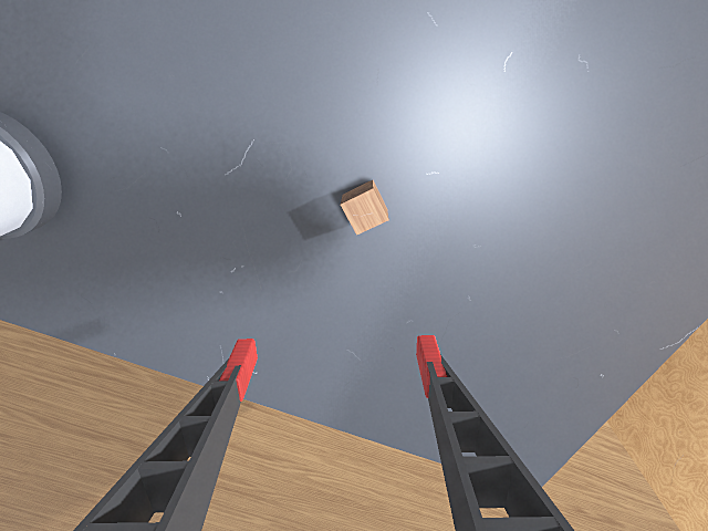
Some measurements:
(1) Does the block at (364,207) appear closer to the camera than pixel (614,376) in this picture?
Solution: yes
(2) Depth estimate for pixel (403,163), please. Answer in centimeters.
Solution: 27.2cm
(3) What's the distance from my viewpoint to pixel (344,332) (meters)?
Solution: 0.336m
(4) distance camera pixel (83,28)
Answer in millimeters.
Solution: 244mm
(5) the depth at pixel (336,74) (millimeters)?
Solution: 249mm
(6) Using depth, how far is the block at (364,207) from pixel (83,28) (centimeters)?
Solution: 20.5cm
